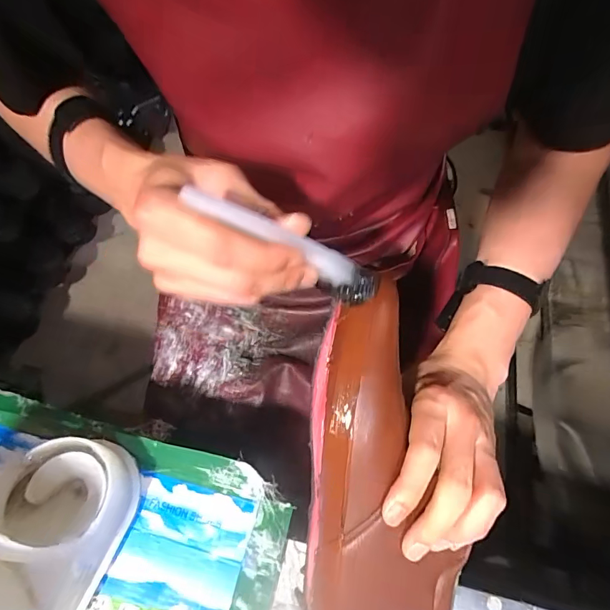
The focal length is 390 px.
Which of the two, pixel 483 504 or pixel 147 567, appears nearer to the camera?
pixel 483 504

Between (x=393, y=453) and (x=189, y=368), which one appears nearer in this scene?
(x=393, y=453)

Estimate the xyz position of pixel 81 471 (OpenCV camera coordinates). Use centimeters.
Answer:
(-18.8, 14.0, 33.1)

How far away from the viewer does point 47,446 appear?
32.0 cm

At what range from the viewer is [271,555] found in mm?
328

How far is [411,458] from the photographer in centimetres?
25.3

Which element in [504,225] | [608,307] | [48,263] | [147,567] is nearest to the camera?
[147,567]

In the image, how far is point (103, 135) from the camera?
0.299 meters

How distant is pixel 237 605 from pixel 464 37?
427 millimetres

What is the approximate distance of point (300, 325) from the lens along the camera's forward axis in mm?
504

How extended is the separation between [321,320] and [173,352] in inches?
8.05

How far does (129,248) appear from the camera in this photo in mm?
1375

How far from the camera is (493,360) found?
0.345m

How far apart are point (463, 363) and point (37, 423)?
40.3 centimetres

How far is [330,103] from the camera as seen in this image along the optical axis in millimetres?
266

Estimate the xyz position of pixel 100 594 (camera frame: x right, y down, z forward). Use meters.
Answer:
(-0.165, 0.234, 0.318)

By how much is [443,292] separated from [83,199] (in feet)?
3.804

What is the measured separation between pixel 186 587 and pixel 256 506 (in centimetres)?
8.1

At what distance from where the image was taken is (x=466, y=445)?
0.888 feet

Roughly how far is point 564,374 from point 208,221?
803mm

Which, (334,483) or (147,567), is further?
(147,567)

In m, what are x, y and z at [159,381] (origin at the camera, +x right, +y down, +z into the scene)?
(-0.195, 0.103, 0.529)

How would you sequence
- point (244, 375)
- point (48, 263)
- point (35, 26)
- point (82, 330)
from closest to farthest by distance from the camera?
point (35, 26) → point (244, 375) → point (48, 263) → point (82, 330)
